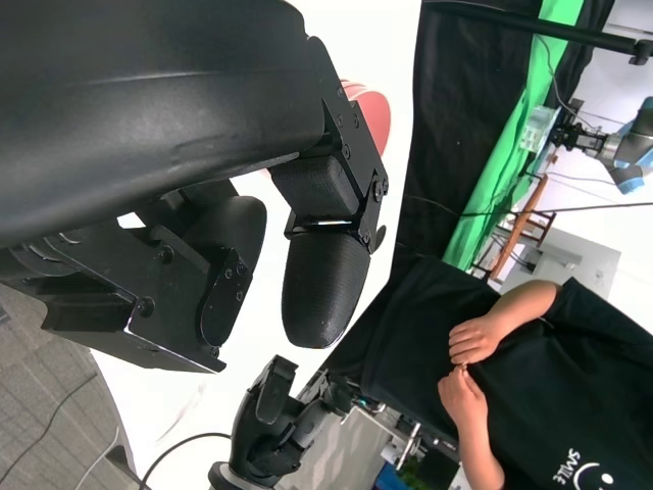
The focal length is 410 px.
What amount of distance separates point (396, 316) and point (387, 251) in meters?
0.205

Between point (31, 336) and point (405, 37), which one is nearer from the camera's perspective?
point (405, 37)

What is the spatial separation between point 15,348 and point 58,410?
0.880 feet

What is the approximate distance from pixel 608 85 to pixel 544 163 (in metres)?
0.566

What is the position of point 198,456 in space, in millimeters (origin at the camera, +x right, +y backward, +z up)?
(-180, -541, -286)

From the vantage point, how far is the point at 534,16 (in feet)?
2.343

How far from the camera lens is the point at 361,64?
1.547ft

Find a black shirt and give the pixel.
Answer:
[531, 357]

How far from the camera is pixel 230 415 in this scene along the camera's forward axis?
1.878 ft

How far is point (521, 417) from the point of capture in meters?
0.767

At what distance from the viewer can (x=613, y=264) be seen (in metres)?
1.503

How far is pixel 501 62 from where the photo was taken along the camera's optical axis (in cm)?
80.8

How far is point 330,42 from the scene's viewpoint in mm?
406

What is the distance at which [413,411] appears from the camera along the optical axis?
91.9cm

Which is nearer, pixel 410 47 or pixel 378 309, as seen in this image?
pixel 410 47

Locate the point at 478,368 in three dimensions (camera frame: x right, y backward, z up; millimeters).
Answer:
(302, -834, -254)

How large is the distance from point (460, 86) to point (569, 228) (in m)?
1.298

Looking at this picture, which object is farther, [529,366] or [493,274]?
[493,274]
